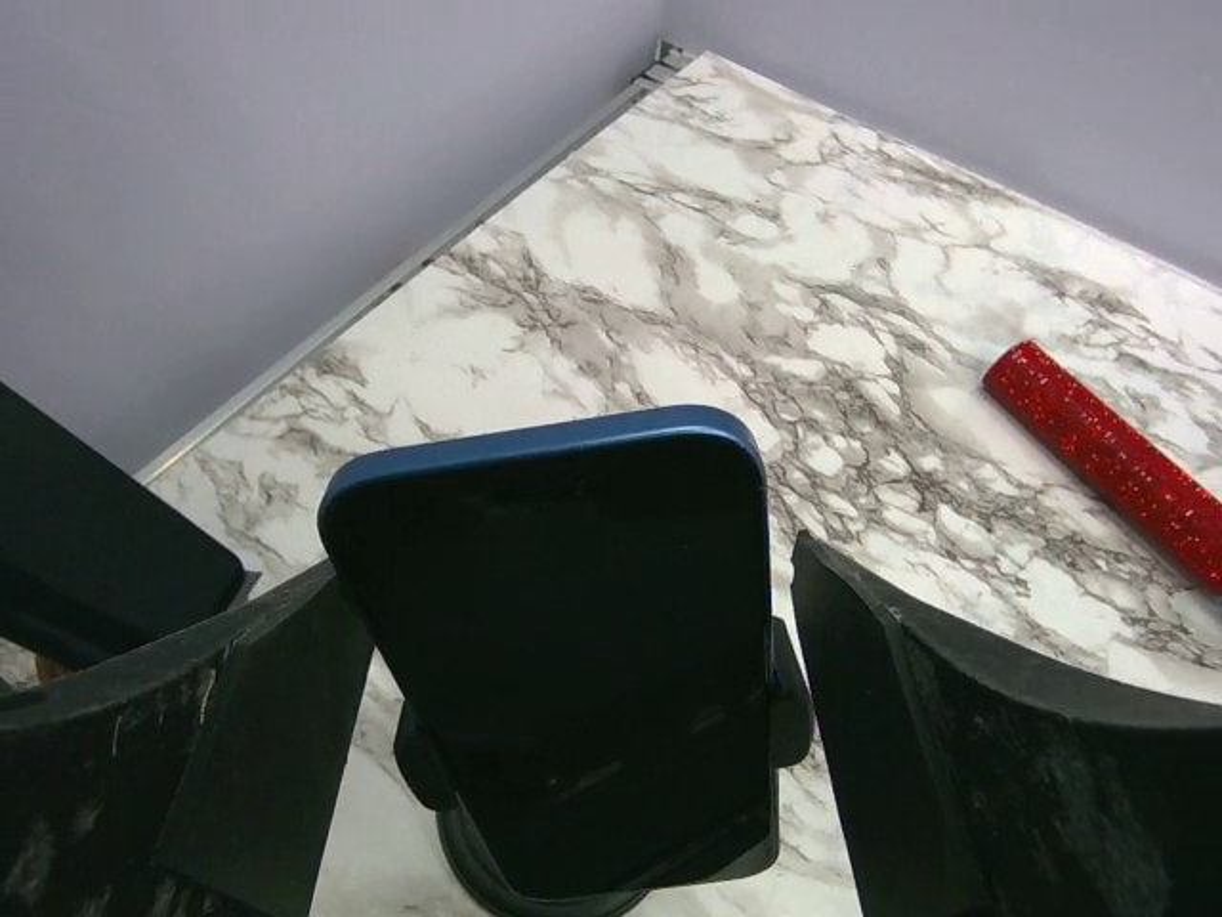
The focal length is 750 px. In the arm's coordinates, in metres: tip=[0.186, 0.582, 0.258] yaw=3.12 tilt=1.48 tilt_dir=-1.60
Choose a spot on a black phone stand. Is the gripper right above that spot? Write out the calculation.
Black phone stand: pixel (787, 692)
Where the gripper would land: (585, 561)
Error right in the image ≈ 0.040 m
Error up in the image ≈ -0.023 m
Image right, in the arm's axes = (cos(yaw), sin(yaw)) = (cos(3.12), sin(3.12)) = (-1.000, 0.022)
Image up, in the arm's axes = (-sin(yaw), cos(yaw)) = (-0.022, -1.000)
Move = error right × image right + error up × image up = 0.040 × (-1.000, 0.022) + (-0.023) × (-0.022, -1.000) = (-0.039, 0.024) m
New position = tip + move = (0.186, 0.582) + (-0.039, 0.024) = (0.147, 0.606) m
Length of the move = √((-0.039)² + 0.024²) = 0.046 m
Lined up (within 0.02 m)? 0.046 ≥ 0.02, so no
